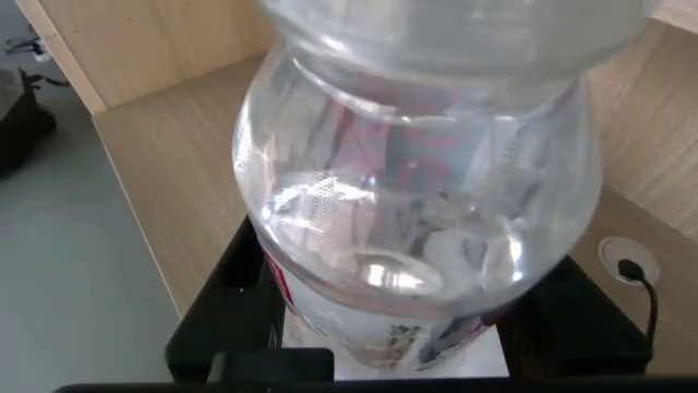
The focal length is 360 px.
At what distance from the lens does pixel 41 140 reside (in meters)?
1.512

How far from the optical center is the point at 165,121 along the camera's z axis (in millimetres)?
515

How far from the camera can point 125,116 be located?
1.721 feet

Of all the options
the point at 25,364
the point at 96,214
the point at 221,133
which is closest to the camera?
the point at 221,133

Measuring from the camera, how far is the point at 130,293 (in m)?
1.133

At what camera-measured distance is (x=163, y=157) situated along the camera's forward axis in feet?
1.542

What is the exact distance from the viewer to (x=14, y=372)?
0.999m

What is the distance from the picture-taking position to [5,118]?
1326 millimetres

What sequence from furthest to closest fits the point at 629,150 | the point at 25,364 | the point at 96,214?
the point at 96,214
the point at 25,364
the point at 629,150

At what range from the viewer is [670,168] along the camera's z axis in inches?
14.49

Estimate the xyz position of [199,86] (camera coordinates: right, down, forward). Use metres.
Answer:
(-0.242, -0.173, 0.567)

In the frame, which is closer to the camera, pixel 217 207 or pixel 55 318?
pixel 217 207

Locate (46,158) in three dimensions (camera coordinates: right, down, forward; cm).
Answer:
(-131.2, -15.7, 151.8)

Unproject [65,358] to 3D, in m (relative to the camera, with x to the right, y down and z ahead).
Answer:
(-0.822, 0.471, 1.017)

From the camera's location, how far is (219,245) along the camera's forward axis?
38.6 cm

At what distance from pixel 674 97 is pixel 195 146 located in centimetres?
53.6

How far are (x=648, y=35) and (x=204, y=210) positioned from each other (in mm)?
482

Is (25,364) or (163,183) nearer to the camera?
(163,183)

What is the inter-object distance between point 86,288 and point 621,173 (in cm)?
142.2

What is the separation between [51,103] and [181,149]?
1573 millimetres

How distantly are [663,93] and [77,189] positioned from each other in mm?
1757

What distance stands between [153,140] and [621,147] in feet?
1.912

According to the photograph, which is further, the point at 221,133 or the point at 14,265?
the point at 14,265
